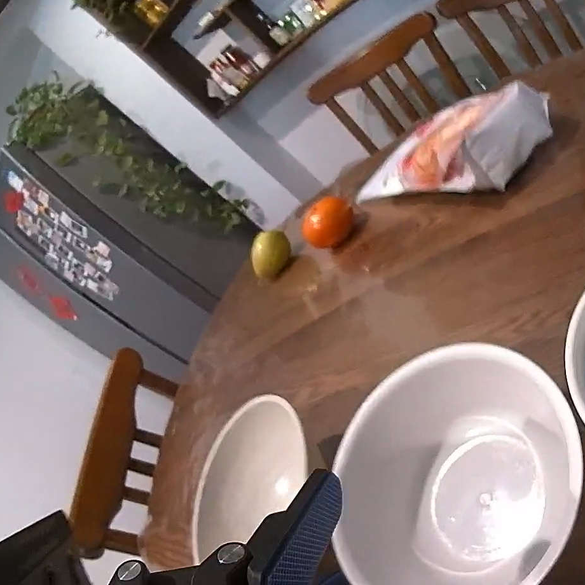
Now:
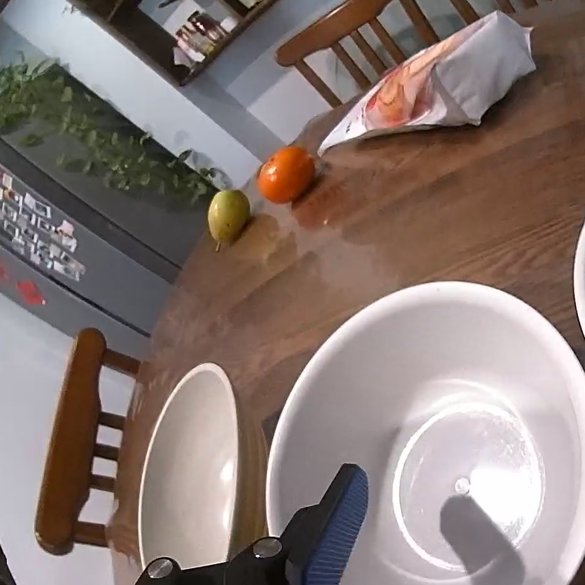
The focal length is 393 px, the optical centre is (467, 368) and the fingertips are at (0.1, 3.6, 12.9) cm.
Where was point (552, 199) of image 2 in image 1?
[564, 264]
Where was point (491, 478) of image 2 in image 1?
[508, 492]
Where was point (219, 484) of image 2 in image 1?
[272, 497]
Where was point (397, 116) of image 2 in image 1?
[430, 178]
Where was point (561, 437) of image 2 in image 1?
[560, 463]
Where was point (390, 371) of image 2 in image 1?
[429, 412]
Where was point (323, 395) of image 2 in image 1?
[375, 431]
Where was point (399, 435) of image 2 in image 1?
[435, 461]
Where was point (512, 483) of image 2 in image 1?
[524, 496]
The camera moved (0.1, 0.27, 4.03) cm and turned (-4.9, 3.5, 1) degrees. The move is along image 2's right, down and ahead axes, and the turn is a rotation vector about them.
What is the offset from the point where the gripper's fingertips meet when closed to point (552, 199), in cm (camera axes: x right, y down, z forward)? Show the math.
Same point in image 1: (564, 264)
Lens distortion: too large to triangulate
Estimated depth ~ 17.8 cm
Right of the camera ~ 4.2 cm
Down from the camera ~ -8.4 cm
Offset = (right, down, depth) - fingertips = (4.2, -8.4, 17.8) - (0.1, 3.6, 12.9) = (4.1, -12.0, 4.9) cm
If I closed now, would that point be between the fingertips? no
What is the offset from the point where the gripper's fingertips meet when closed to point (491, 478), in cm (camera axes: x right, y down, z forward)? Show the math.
Same point in image 1: (508, 492)
Lens distortion: too large to triangulate
Estimated depth ~ 13.2 cm
Right of the camera = (x - centre x) * depth / focal length = (491 - 467) * 13.2 / 393 = 0.8 cm
Down from the camera = (y - centre y) * depth / focal length = (478 - 368) * 13.2 / 393 = 3.7 cm
Offset = (right, down, depth) - fingertips = (0.8, 3.7, 13.2) - (0.1, 3.6, 12.9) = (0.7, 0.1, 0.3) cm
If I closed now, would that point be between the fingertips? yes
